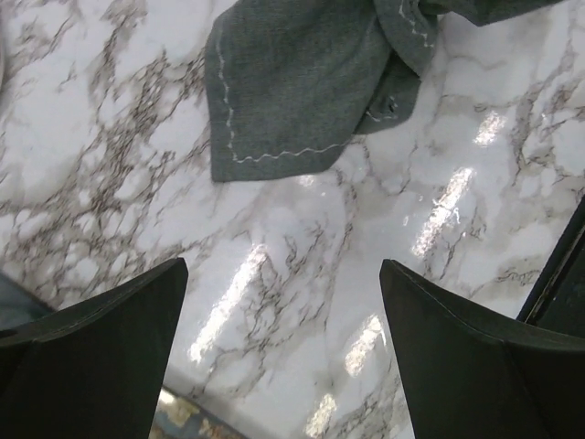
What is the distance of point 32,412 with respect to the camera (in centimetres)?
6.6

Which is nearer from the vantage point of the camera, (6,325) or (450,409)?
(450,409)

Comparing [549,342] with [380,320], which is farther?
[380,320]

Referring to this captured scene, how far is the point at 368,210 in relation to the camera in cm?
33.3

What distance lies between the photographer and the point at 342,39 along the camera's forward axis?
304mm

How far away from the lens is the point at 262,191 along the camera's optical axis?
0.336 meters

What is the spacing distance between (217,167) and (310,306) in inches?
6.13

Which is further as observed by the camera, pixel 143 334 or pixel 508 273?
pixel 508 273

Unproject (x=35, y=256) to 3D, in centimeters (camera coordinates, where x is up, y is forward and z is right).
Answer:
(-3.1, 33.3, -24.4)

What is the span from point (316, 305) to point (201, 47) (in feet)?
0.901

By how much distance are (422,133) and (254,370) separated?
10.63 inches

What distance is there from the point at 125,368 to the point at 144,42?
0.353 m

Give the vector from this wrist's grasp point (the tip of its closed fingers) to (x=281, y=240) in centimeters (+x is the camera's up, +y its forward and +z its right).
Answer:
(0.3, 18.2, -0.6)

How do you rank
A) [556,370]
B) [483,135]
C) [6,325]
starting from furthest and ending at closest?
[483,135], [6,325], [556,370]

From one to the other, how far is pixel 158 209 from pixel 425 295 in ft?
0.948

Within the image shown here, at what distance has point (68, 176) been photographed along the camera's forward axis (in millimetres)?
341

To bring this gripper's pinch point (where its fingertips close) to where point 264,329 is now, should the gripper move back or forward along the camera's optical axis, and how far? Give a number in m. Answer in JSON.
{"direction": "forward", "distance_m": 0.174}

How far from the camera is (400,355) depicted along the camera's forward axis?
0.122m

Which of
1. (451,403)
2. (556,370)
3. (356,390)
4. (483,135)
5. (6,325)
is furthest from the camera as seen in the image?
(483,135)

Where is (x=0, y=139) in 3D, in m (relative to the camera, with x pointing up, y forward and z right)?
(0.082, 0.346, -0.288)

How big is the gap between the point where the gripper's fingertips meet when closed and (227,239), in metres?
0.192

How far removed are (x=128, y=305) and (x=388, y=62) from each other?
0.310 meters

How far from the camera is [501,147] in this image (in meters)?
0.338

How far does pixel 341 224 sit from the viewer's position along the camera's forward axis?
332 mm

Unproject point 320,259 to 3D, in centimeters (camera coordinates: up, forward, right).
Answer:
(-3.2, 32.9, 2.3)

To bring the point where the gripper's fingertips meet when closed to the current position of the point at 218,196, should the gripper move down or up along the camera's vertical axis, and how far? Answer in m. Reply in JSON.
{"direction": "up", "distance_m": 0.045}

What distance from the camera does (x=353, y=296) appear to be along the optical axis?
32.5 centimetres
